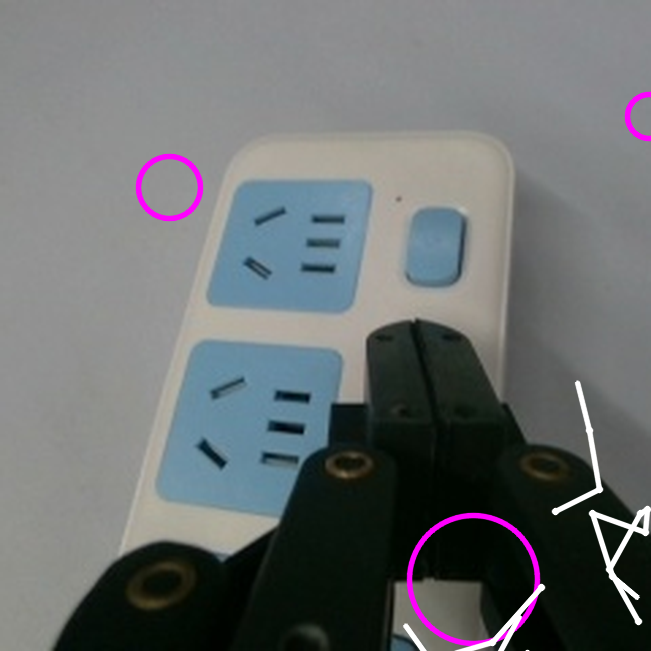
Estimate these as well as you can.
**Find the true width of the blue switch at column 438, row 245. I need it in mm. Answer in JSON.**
{"result_mm": 12}

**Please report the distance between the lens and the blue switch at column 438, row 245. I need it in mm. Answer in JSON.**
{"result_mm": 125}

